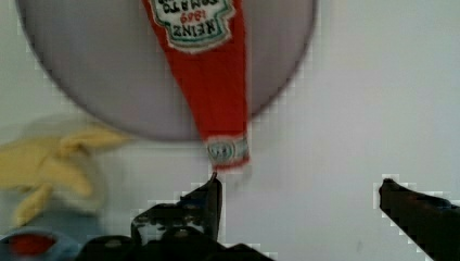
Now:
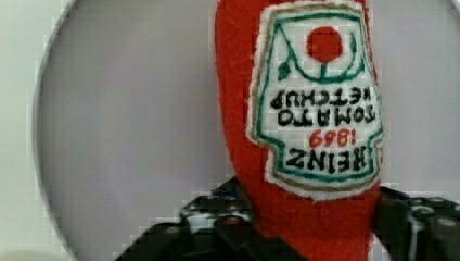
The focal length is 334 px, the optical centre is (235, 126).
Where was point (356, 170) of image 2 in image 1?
moved
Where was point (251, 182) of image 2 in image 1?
moved
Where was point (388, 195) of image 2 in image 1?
on the gripper
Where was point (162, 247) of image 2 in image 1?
on the gripper
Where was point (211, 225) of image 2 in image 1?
on the gripper
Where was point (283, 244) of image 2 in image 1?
on the gripper
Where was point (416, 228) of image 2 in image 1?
on the gripper
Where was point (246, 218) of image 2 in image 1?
on the gripper
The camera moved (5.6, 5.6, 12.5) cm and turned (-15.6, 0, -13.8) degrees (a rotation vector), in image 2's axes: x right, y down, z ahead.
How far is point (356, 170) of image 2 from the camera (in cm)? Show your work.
In image 1: it moved, so can't triangulate
Depth: about 12.4 cm
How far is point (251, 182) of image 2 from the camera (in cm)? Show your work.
In image 1: it moved, so can't triangulate
Depth: about 12.7 cm
